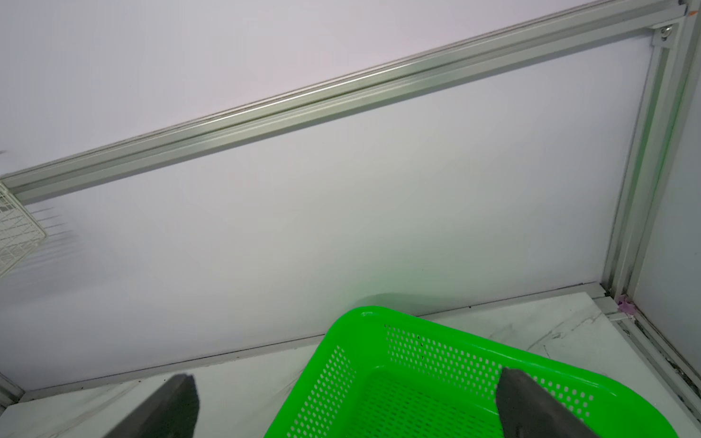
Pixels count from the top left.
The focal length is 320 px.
Range to the spot at (658, 379) in centimetres? Round it.
Approximately 42 cm
What's the distance from my viewpoint to the spot at (458, 222) in centimetres? Round it.
Approximately 48 cm
What's the camera depth reading for the spot at (627, 376) in centimetres? Round it.
Approximately 43 cm
Between the spot at (448, 309) and the spot at (74, 17), what's the distance in centimetres? Round it.
Approximately 63 cm
